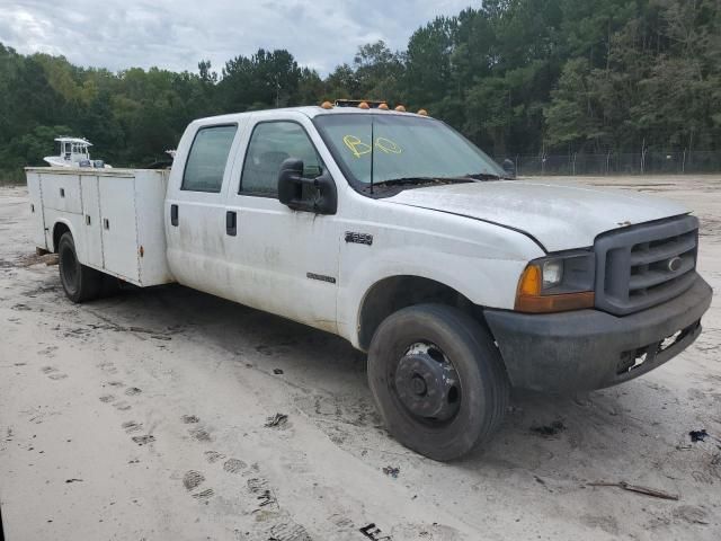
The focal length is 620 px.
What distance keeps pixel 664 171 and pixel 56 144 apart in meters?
55.6

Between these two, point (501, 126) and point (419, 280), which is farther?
point (501, 126)

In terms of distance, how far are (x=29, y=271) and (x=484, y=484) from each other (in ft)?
26.7

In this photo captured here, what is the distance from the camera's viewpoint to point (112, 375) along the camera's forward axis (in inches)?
187

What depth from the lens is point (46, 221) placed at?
7422 millimetres

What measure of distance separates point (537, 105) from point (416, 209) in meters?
62.5

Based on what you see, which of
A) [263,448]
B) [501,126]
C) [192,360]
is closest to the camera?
[263,448]

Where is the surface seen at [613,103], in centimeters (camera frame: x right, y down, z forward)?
(2180, -1442, 5316)

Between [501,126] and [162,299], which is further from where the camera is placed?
[501,126]

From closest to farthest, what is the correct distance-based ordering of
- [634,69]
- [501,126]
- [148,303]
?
1. [148,303]
2. [634,69]
3. [501,126]

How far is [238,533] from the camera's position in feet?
9.30

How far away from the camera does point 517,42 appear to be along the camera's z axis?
6762 cm

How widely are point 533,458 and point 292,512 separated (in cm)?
143

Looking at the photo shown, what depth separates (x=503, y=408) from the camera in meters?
3.24

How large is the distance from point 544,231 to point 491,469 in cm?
136

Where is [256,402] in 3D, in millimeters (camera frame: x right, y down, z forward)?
(-718, 912, 4250)

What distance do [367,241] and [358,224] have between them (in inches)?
5.1

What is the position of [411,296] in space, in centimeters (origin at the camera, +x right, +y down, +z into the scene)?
(32, 16, 384)

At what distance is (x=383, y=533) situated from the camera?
2.83 metres

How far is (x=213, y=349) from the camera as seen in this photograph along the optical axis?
5.38 metres

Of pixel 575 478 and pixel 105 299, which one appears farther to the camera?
pixel 105 299

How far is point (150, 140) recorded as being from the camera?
2958 inches

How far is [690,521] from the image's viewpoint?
292 centimetres
